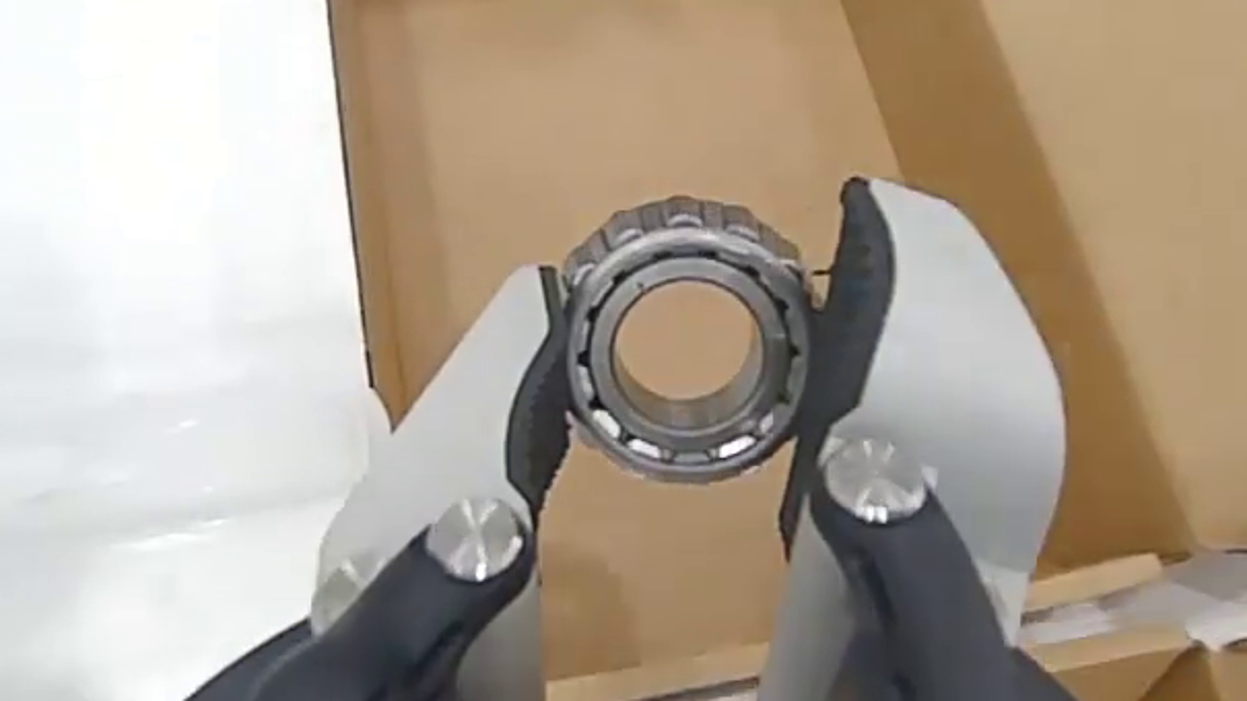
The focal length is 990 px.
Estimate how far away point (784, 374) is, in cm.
12.5
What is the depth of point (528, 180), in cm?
36.6
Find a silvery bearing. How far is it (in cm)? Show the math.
Location: (687, 444)
Edge pixels: (685, 198), (685, 483)
Apparent size = 483 - 198 = 285 px
Physical size ≈ 3.6 cm
Distance from the camera = focal length · physical size / apparent size = 990 · 3.6 / 285 = 12.5 cm
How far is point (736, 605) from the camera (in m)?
0.312
